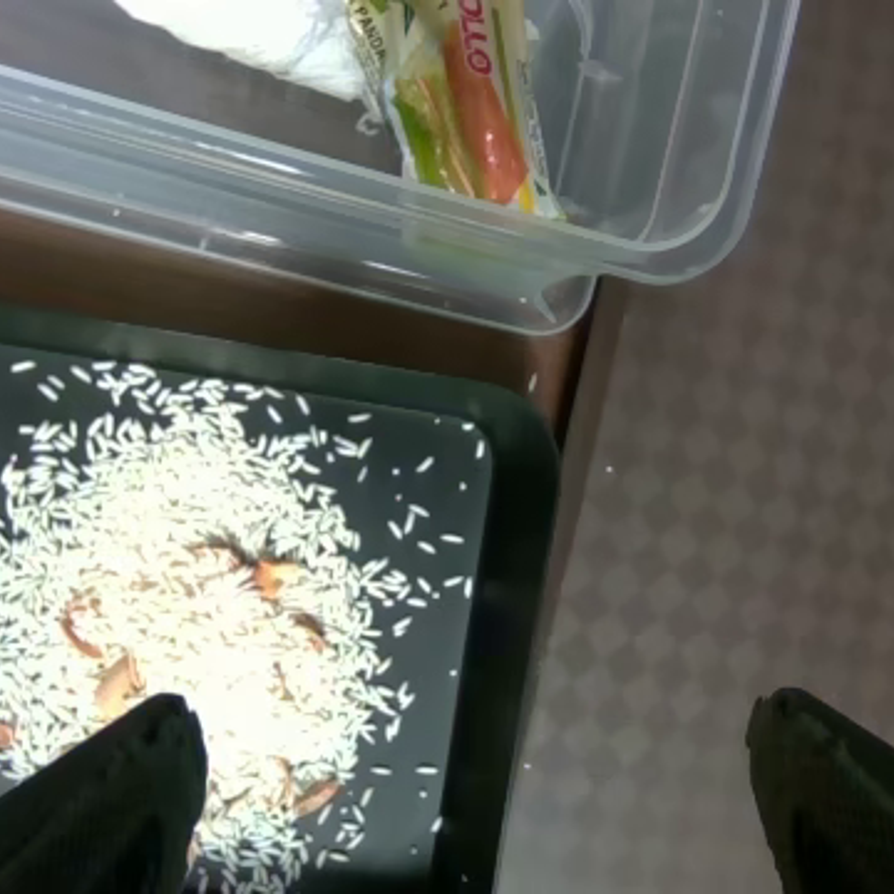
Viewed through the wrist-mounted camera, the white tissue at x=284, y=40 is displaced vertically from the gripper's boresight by 3.0 inches up.
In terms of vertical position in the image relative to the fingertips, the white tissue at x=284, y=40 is further up.
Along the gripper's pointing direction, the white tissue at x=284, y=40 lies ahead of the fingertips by 6.8 inches.
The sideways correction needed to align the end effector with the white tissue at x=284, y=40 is 2.0 inches to the left.
